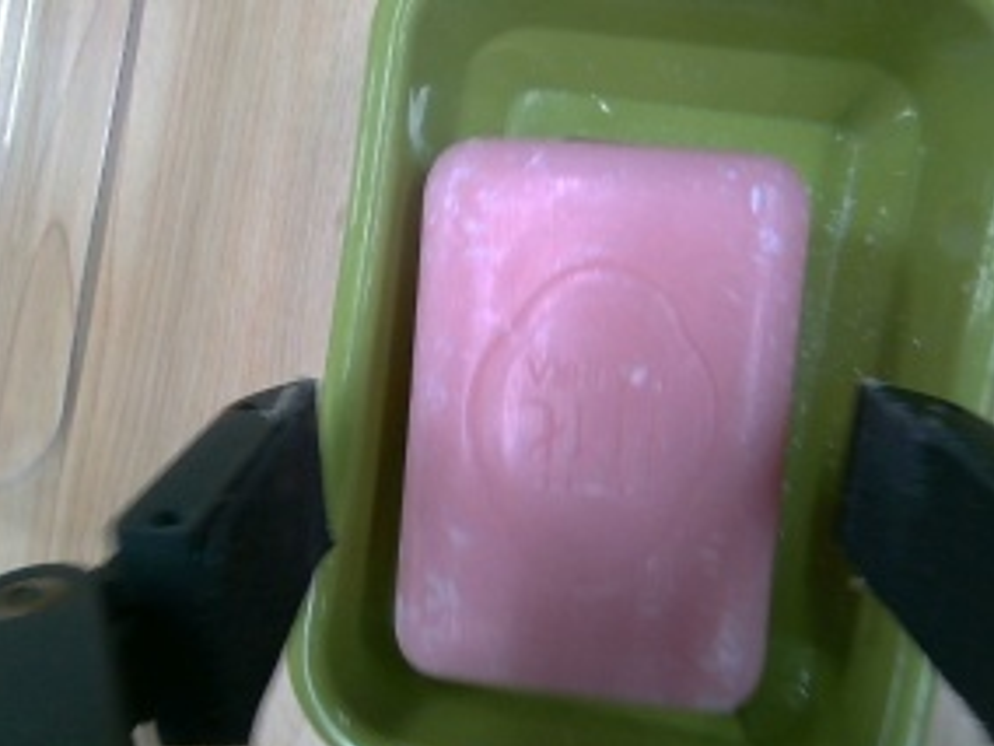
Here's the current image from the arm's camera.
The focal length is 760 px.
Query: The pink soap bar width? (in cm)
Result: 5.2 centimeters
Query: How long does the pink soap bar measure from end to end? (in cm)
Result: 7.7 centimeters
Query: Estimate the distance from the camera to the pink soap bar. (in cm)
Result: 10.5 centimeters
